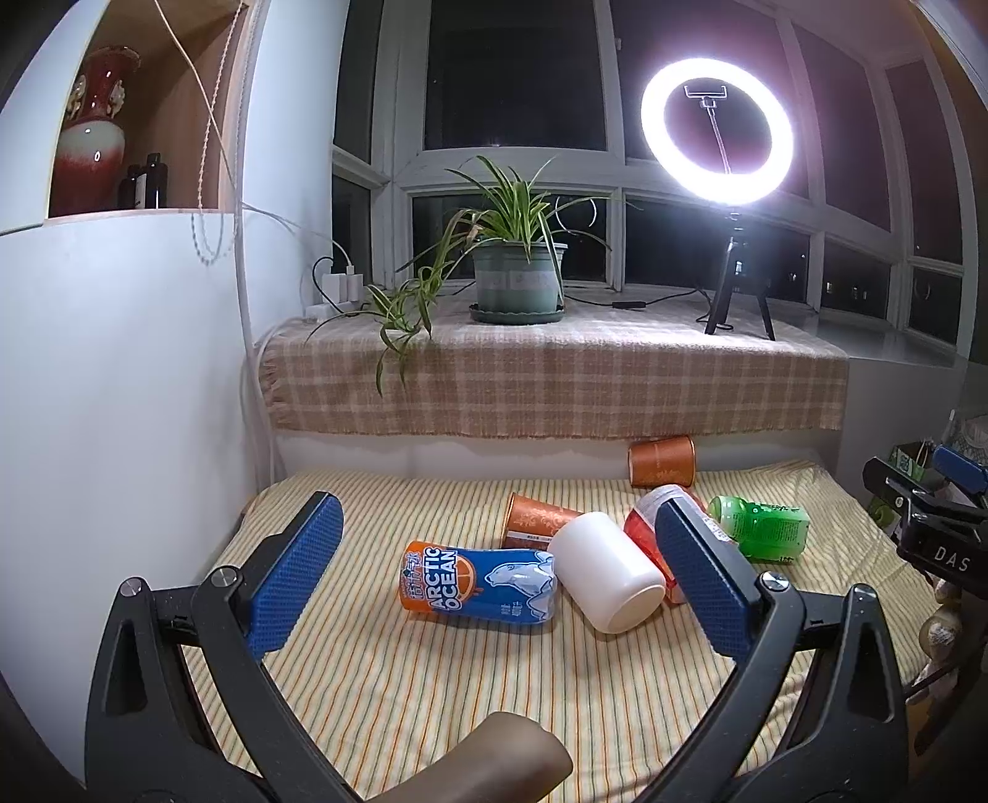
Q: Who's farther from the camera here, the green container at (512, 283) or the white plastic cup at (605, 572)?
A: the green container
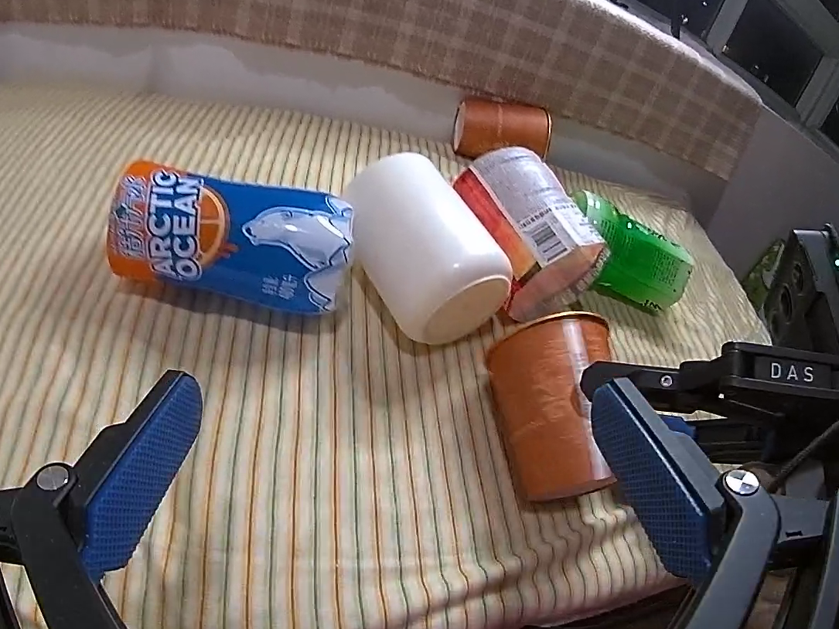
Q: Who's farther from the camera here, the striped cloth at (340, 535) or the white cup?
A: the white cup
